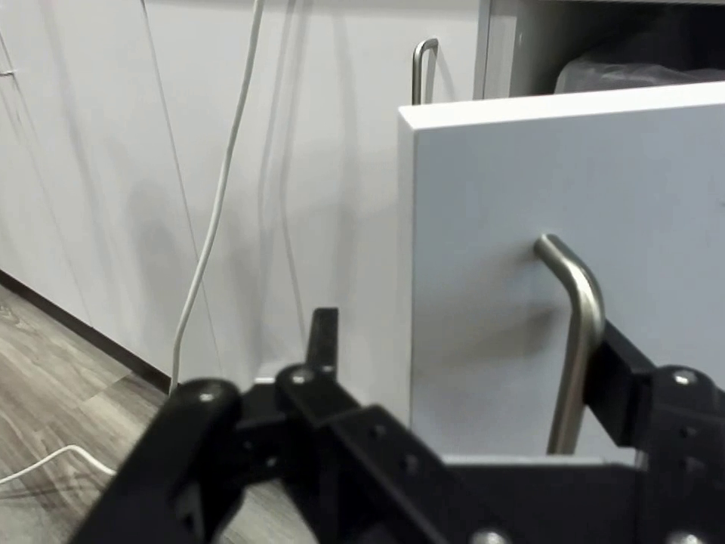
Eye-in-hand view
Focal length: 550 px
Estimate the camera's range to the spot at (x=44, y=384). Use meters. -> 1.325
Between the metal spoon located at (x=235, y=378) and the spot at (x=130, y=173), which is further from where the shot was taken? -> not in this picture
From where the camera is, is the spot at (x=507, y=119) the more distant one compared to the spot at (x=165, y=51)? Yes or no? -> no
